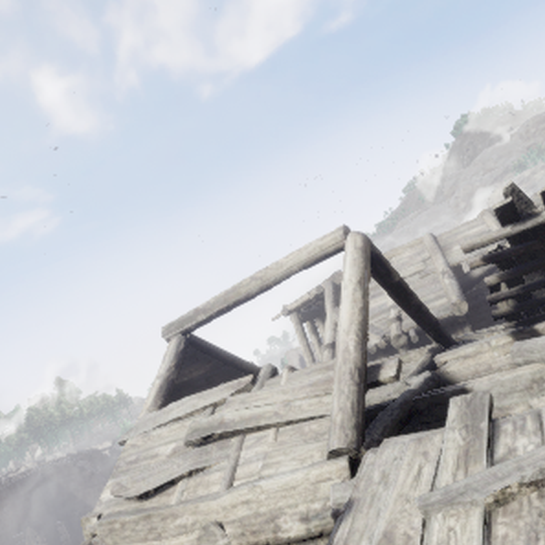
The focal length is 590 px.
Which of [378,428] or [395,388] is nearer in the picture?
[378,428]

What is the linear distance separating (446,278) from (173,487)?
14453mm

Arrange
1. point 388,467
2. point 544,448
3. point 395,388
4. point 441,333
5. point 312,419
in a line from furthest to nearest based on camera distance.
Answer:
point 441,333 → point 395,388 → point 312,419 → point 388,467 → point 544,448

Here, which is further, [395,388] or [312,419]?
[395,388]

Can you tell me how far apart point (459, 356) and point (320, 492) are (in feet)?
21.5

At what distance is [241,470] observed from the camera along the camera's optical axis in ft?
26.6

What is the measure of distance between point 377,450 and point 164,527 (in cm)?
344

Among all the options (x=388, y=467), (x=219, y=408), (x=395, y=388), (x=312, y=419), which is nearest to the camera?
(x=388, y=467)

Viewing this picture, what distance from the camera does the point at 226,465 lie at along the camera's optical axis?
8.37 metres

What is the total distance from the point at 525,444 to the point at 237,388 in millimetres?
5192

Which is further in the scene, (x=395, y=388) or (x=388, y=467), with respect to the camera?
(x=395, y=388)

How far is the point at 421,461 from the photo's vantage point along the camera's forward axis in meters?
6.02

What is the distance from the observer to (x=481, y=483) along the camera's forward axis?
499 centimetres

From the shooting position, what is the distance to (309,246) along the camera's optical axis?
11.6m

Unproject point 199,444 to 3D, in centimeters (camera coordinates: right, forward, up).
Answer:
(-115, 913, -276)

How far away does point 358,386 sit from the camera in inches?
309

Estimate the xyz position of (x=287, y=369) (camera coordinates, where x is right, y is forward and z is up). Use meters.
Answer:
(0.25, 9.66, -1.66)

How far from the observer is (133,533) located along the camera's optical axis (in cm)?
840

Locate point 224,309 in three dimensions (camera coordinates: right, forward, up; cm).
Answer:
(-102, 1270, -85)

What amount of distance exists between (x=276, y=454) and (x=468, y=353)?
6.28 metres

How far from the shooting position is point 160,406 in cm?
1138

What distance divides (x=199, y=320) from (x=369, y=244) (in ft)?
14.0

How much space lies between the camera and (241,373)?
14745 mm
